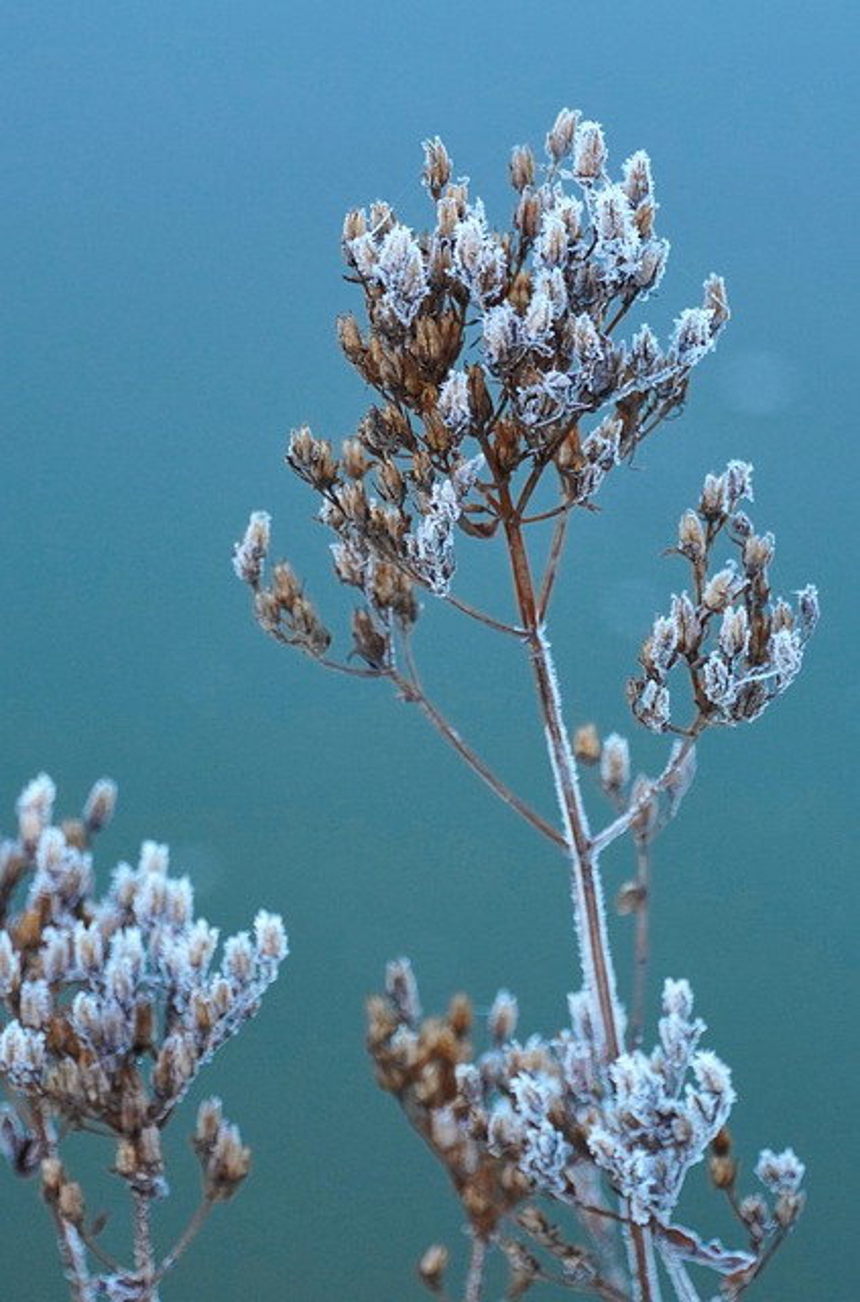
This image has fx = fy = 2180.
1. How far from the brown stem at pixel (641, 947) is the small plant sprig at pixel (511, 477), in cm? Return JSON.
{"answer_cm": 8}
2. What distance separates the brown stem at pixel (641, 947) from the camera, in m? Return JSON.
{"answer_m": 0.33}
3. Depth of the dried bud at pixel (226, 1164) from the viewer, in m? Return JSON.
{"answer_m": 0.29}
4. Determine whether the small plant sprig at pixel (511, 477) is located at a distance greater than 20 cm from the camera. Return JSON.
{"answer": true}
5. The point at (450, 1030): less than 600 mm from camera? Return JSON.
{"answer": true}
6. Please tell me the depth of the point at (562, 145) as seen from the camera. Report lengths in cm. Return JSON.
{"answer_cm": 28}
